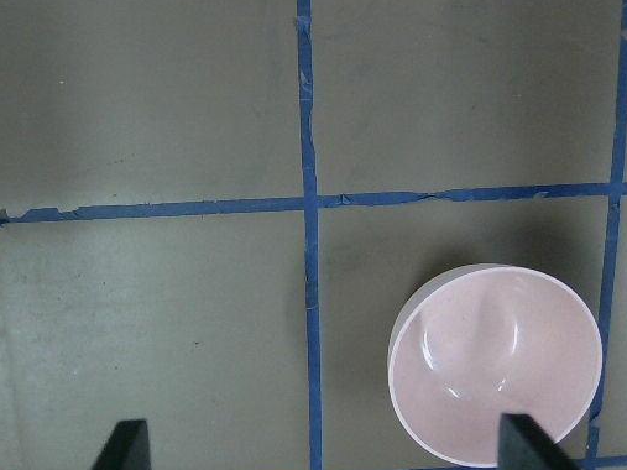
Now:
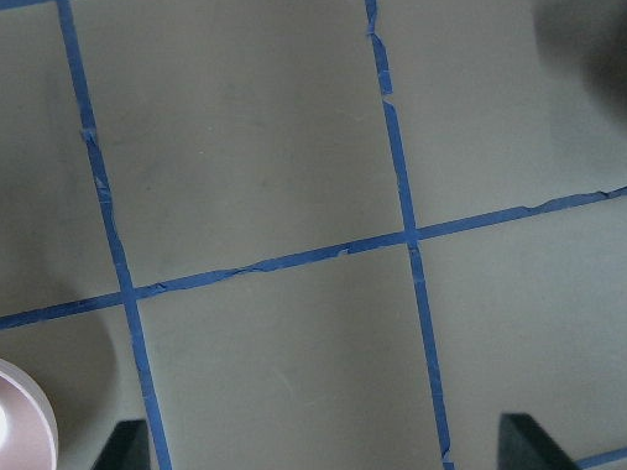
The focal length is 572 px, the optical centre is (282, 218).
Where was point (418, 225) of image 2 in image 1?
[625, 179]
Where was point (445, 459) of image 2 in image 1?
[592, 423]
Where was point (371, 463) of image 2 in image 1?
[517, 413]
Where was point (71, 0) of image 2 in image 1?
out of view
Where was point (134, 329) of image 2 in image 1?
[309, 238]
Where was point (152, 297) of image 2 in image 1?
[335, 208]
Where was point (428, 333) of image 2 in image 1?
[607, 294]
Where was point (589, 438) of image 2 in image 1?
out of view
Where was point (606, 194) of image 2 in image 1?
out of view
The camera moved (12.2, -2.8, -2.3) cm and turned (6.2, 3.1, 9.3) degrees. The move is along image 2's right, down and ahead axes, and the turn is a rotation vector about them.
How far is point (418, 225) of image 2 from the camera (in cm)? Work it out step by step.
In image 1: (625, 179)
Lens distortion: small
Corrected for the turn = (625, 179) rotated by (-6.2, -3.1, -9.3) degrees = (577, 190)
Parallax in x = 577 - 418 = 159 px
Pixels from centre = 577 - 282 = 295 px
Depth = (focal length * move right - pixels from centre * move ahead) / parallax = (572 * 12.2 - 295 * (-2.3)) / 159 = (6978.4 - (-678.5)) / 159 = 7656.9 / 159 = 48.2 cm
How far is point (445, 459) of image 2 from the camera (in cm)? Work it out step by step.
In image 1: (592, 423)
Lens distortion: small
Corrected for the turn = (592, 423) rotated by (-6.2, -3.1, -9.3) degrees = (599, 436)
Parallax in x = 599 - 445 = 154 px
Pixels from centre = 599 - 282 = 317 px
Depth = (focal length * move right - pixels from centre * move ahead) / parallax = (572 * 12.2 - 317 * (-2.3)) / 154 = (6978.4 - (-729.1)) / 154 = 7707.5 / 154 = 50.0 cm
